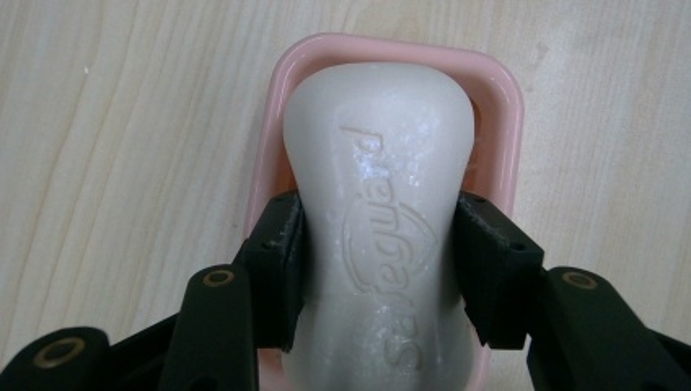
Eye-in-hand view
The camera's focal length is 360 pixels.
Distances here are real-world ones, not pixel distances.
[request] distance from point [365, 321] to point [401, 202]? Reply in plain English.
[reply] The actual distance between point [365, 321] and point [401, 202] is close to 2.5 cm.
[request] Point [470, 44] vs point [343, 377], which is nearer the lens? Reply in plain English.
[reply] Looking at point [470, 44] and point [343, 377], what sits nearer the lens is point [343, 377].
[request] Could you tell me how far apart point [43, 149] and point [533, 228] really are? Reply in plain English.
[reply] Measured point to point, point [43, 149] and point [533, 228] are 21.4 cm apart.
